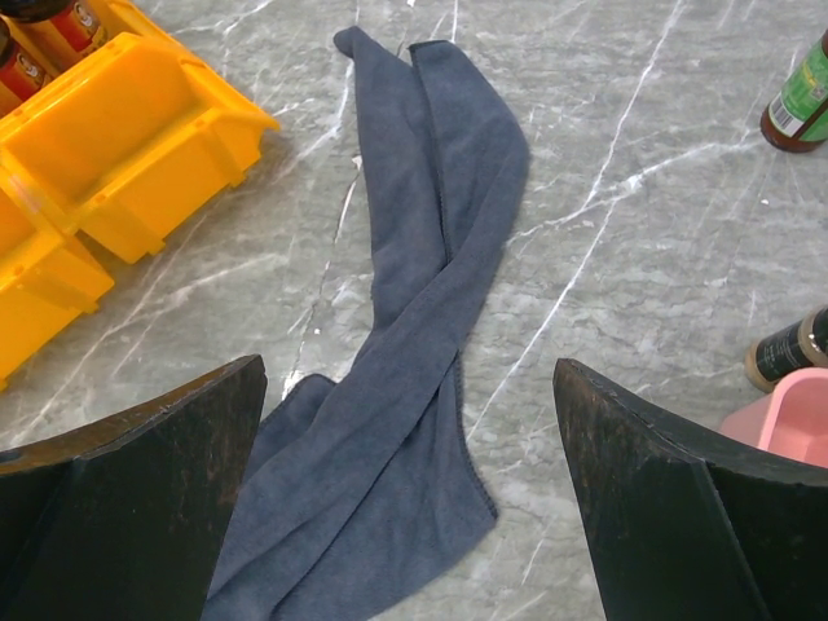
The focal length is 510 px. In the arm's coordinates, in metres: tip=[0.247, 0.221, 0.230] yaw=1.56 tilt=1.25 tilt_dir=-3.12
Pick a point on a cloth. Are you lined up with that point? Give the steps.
Cloth: at (364, 498)
Spot straight below the gripper: (452, 448)
Error right in the image ≈ -0.059 m
Error up in the image ≈ -0.033 m
Image right, in the arm's axes = (cos(yaw), sin(yaw)) = (cos(1.56), sin(1.56)) = (0.011, 1.000)
Image up, in the arm's axes = (-sin(yaw), cos(yaw)) = (-1.000, 0.011)
Move = error right × image right + error up × image up = -0.059 × (0.011, 1.000) + (-0.033) × (-1.000, 0.011) = (0.032, -0.059) m
Target = tip + move = (0.247, 0.221) + (0.032, -0.059) = (0.279, 0.162) m
Distance to move = √(0.032² + (-0.059)²) = 0.067 m
Lined up (within 0.02 m)? 0.067 ≥ 0.02, so no
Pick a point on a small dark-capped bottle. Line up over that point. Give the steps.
Small dark-capped bottle: at (795, 119)
Spot straight below the gripper: (452, 448)
Error right in the image ≈ 0.270 m
Error up in the image ≈ 0.241 m
Image right, in the arm's axes = (cos(yaw), sin(yaw)) = (cos(1.56), sin(1.56)) = (0.011, 1.000)
Image up, in the arm's axes = (-sin(yaw), cos(yaw)) = (-1.000, 0.011)
Move = error right × image right + error up × image up = 0.270 × (0.011, 1.000) + 0.241 × (-1.000, 0.011) = (-0.238, 0.273) m
Target = tip + move = (0.247, 0.221) + (-0.238, 0.273) = (0.009, 0.494) m
Distance to move = √((-0.238)² + 0.273²) = 0.362 m
Already lined up (within 0.02 m)? 0.362 ≥ 0.02, so no
